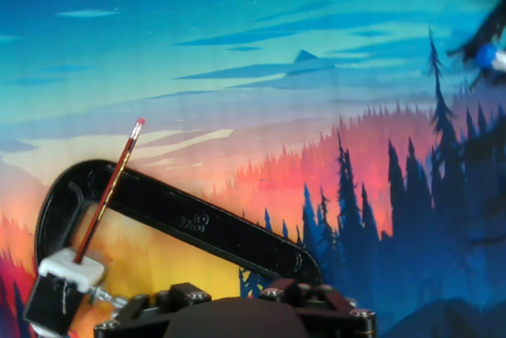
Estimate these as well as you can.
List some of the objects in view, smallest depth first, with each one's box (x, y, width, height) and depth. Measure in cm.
- black plastic part: [23, 273, 61, 63], 36.0 cm
- red pencil: [73, 118, 72, 146], 38.5 cm
- black plastic part: [35, 160, 286, 124], 43.2 cm

